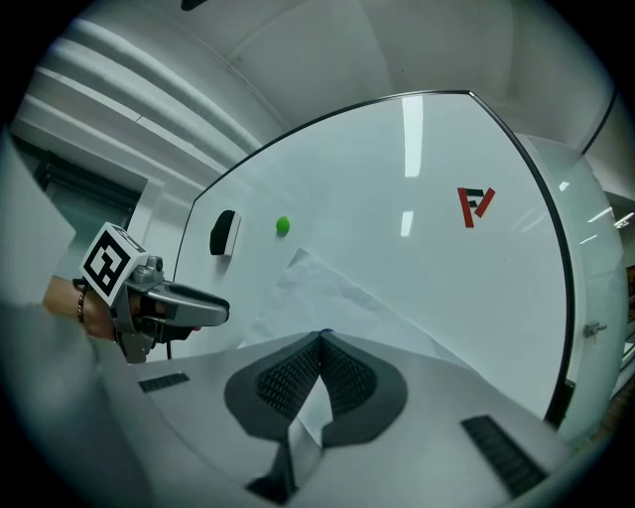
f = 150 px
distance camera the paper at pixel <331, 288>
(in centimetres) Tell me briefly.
From where the picture was taken, the paper at pixel <331, 288> is about 20 cm away.

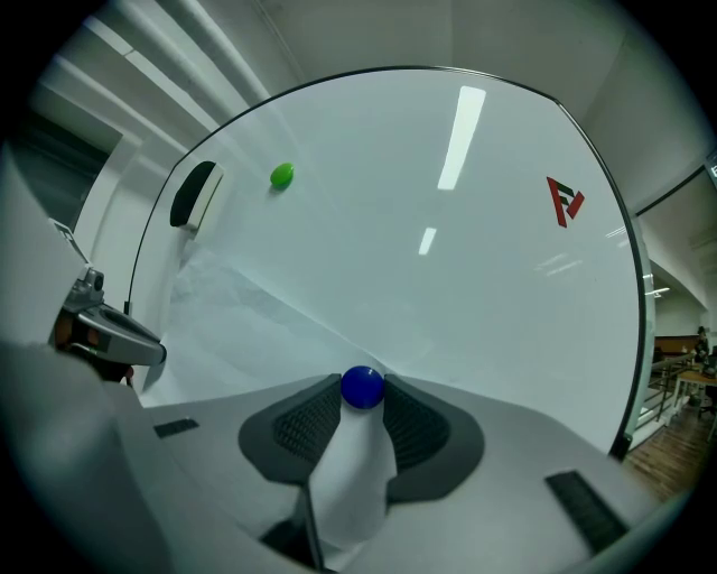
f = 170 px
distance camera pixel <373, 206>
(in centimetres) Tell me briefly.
From where the picture was taken, pixel <373, 206> is about 13 cm away.

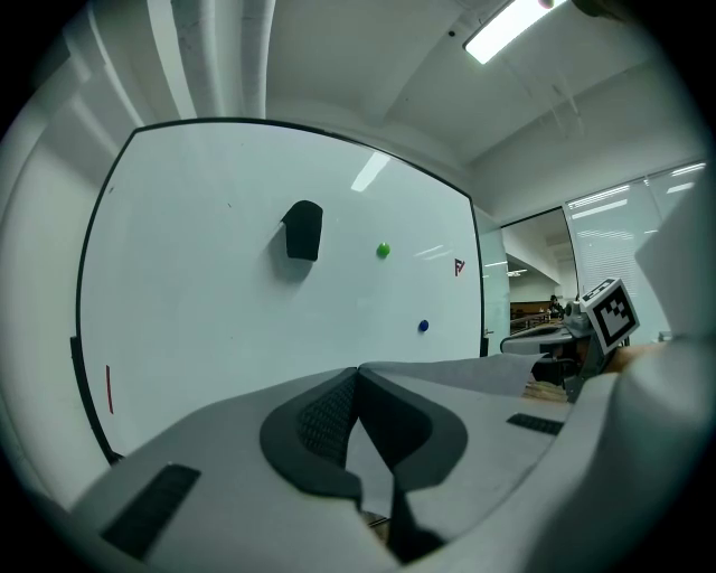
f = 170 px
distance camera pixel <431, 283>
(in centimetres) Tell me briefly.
From where the picture was taken, pixel <431, 283> is about 44 cm away.

